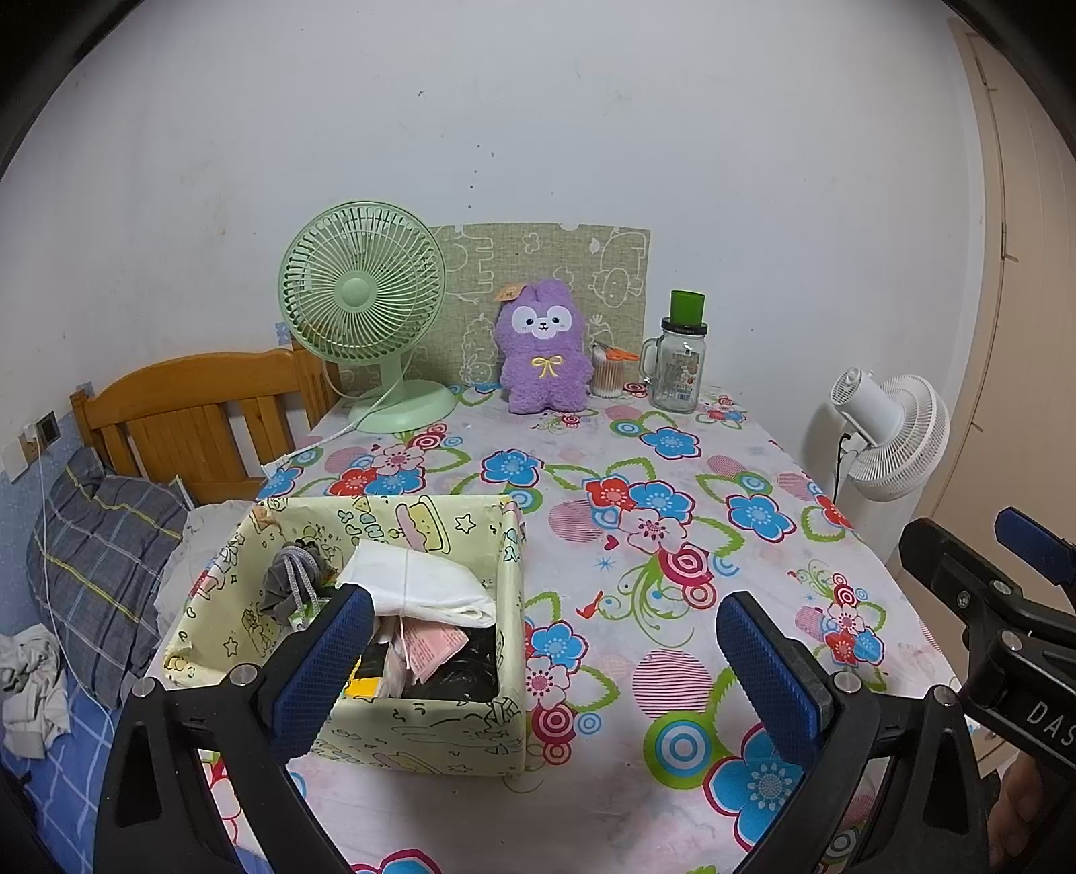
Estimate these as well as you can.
Input: Leave the leftmost of the two items and take the other. Which one gets taken, the green lid at (x=685, y=310) or the mint-green desk fan at (x=364, y=271)?
Output: The green lid
Input: Is the fabric storage box at (x=222, y=632) more or less of a hazard to an arm working on the right side of the view than to one on the left?
Output: Less
